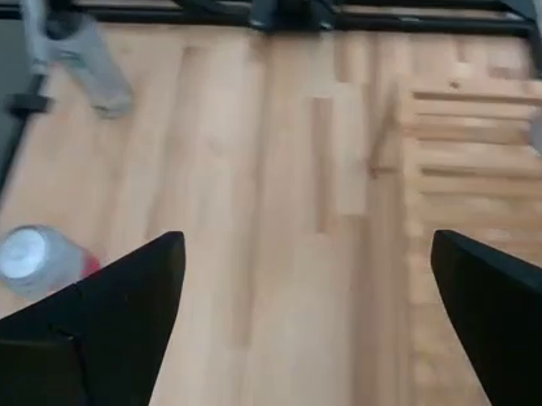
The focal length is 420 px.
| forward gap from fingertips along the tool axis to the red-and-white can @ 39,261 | 0.237 m |
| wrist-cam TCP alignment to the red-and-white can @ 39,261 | 0.226 m to the left, 0.156 m down |
